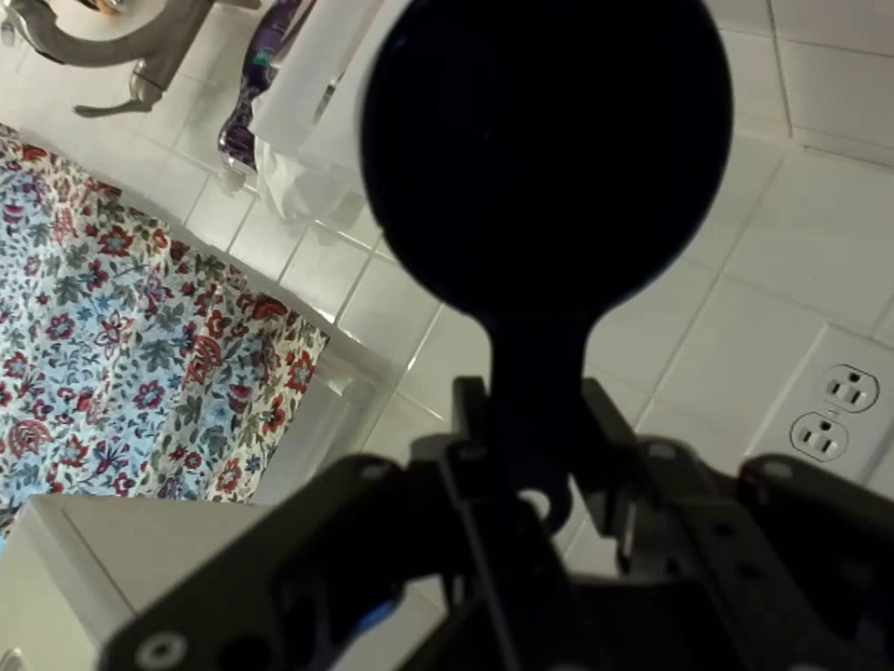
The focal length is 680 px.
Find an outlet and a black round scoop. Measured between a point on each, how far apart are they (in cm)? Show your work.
Outlet: at (855, 385), depth ~ 48.2 cm
Black round scoop: at (548, 119), depth ~ 13.8 cm
Difference across the image ~ 29.7 cm
Depth difference = 48.2 - 13.8 = 34.4 cm
Total distance = sqrt(difference across the image**2 + depth difference**2) = sqrt(29.7**2 + 34.4**2) = 45.4 cm
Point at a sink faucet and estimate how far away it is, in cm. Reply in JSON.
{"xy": [155, 45], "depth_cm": 89.1}
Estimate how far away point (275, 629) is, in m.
0.09
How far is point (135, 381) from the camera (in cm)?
80.9
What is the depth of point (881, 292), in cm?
48.3
